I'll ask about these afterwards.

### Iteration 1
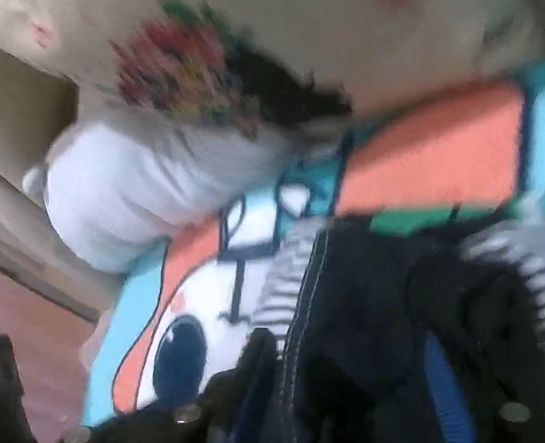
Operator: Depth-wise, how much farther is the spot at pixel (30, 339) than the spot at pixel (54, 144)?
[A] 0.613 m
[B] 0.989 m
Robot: [B]
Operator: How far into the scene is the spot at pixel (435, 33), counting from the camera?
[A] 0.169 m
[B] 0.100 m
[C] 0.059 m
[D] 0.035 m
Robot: [A]
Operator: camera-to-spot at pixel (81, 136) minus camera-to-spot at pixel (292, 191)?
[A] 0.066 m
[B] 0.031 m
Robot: [A]

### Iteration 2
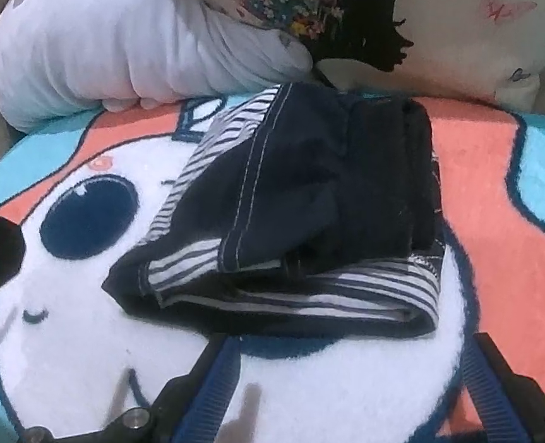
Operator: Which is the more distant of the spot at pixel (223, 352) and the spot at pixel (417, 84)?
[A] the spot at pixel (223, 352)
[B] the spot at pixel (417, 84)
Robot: [B]
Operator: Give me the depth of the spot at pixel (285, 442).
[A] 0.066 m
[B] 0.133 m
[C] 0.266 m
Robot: [B]
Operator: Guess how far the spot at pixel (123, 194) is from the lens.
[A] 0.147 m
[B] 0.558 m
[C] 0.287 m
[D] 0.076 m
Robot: [C]
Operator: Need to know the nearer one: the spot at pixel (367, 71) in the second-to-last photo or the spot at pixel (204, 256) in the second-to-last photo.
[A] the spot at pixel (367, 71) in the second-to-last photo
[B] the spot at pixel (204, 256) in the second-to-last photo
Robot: [A]
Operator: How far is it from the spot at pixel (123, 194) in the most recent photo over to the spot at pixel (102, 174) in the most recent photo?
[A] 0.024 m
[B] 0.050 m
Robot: [B]

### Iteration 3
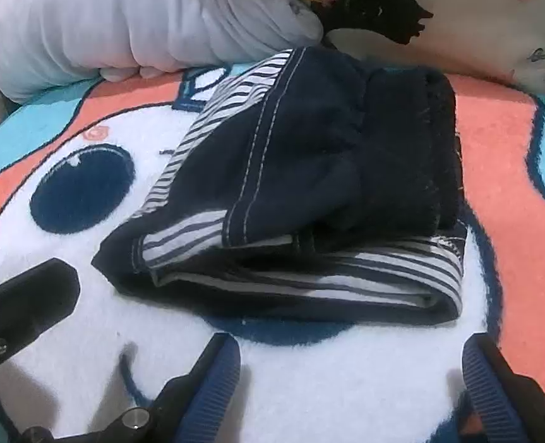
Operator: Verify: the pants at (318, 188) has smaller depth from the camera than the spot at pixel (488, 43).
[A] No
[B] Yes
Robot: [B]
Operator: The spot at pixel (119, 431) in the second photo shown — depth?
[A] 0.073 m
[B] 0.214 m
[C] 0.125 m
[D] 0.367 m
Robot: [A]
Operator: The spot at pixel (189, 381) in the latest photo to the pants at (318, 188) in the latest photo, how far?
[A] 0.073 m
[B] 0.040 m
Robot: [A]
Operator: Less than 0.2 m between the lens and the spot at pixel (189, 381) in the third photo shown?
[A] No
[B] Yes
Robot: [B]
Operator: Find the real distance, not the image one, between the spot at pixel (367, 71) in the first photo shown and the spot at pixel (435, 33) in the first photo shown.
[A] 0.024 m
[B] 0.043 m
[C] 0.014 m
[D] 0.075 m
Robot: [B]
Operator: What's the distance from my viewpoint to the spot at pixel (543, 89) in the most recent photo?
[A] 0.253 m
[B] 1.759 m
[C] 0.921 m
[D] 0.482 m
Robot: [A]
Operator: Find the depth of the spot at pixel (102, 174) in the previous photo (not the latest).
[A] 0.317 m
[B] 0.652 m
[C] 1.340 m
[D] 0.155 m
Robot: [A]
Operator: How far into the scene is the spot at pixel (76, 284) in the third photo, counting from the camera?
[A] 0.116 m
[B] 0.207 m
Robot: [A]
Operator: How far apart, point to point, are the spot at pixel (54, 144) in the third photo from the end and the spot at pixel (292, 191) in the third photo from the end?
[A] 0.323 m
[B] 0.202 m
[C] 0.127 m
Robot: [A]
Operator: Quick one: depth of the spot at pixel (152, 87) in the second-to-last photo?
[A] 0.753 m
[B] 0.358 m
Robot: [B]
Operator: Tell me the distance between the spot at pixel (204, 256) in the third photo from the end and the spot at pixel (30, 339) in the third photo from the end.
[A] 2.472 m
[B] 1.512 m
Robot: [B]
